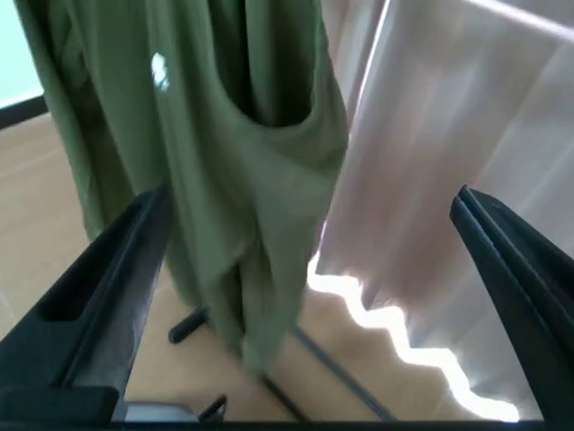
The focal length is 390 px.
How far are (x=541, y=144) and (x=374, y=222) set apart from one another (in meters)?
0.41

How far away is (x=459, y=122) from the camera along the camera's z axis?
2.138 ft

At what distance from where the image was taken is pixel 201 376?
99.3cm

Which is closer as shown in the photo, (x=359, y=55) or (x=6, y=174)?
(x=359, y=55)

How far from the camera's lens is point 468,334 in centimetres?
98.3

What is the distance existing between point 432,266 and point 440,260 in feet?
0.11

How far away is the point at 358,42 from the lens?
2.196 ft

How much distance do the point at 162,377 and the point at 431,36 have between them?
971 millimetres

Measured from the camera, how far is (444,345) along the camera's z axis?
1041mm

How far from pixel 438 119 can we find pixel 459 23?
0.525 ft

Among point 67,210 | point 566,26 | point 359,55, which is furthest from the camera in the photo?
point 67,210

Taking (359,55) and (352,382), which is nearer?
(359,55)

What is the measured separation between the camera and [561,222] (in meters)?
0.66

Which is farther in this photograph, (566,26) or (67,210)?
(67,210)

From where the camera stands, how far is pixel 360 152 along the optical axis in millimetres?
823

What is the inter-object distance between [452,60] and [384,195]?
1.092ft

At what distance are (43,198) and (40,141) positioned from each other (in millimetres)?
326

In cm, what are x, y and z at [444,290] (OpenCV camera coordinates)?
(38.3, 18.2, 93.1)

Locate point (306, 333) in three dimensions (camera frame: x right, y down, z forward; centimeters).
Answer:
(5.5, 32.8, 106.7)

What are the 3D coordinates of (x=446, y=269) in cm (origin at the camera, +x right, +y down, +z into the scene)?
(36.8, 12.6, 88.3)

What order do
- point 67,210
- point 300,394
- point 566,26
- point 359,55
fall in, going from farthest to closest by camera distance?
point 67,210
point 300,394
point 359,55
point 566,26

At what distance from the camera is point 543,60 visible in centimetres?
52.6

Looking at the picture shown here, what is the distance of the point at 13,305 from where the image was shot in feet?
3.95
